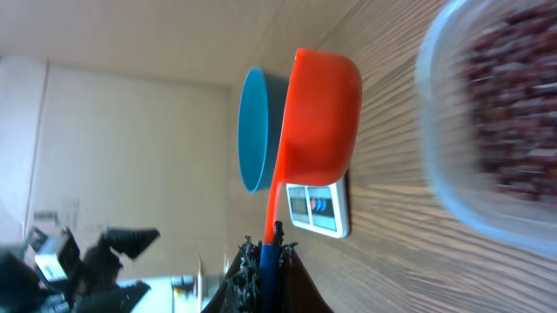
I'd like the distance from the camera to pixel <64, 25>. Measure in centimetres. 69.5 cm
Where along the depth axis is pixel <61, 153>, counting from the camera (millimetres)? 938 mm
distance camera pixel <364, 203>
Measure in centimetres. 30.9 cm
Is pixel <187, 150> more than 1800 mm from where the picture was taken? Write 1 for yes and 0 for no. 0
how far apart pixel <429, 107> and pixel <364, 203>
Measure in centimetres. 18.3 cm
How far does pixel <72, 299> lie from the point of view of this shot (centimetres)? 35.6 cm
